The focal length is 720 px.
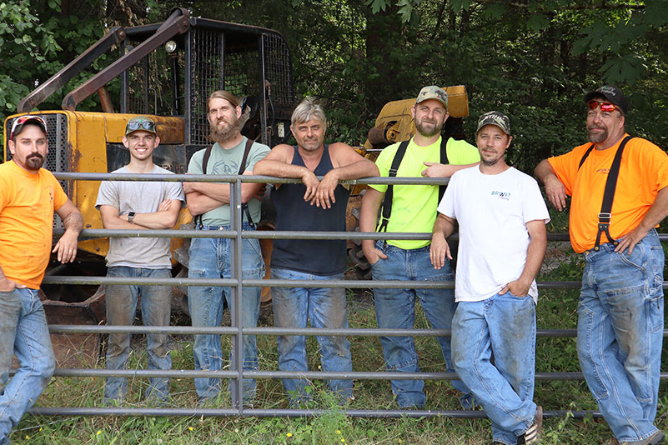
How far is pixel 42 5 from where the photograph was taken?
1044cm

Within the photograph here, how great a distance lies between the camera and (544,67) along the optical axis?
17.2 metres

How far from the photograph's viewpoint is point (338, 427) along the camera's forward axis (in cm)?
400

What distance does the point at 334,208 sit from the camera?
4460 mm

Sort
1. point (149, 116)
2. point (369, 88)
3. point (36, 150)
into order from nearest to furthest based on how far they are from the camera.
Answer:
point (36, 150) → point (149, 116) → point (369, 88)

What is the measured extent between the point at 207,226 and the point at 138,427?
51.7 inches

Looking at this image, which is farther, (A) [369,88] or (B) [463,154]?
(A) [369,88]

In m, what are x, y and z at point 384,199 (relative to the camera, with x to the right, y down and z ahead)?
(0.32, -0.14, 4.48)

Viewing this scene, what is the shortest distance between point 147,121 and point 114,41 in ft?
12.8

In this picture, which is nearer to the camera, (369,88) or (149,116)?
(149,116)

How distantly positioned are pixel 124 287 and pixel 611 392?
3004 mm

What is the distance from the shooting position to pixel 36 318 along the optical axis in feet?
12.9

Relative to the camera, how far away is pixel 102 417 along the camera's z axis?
4210 mm

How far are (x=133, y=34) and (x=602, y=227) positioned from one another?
19.2 feet

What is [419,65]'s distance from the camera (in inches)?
568

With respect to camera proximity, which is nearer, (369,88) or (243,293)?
(243,293)

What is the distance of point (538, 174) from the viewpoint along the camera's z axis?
14.2 ft

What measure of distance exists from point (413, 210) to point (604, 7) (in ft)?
18.3

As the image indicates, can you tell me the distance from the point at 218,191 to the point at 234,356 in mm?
1063

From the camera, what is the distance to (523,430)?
155 inches

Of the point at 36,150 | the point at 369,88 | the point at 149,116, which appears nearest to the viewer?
the point at 36,150

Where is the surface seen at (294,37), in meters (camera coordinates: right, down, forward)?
(-0.73, -3.44, 13.38)

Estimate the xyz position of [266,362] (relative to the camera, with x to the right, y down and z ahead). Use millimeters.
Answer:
(-484, 1002, 5130)
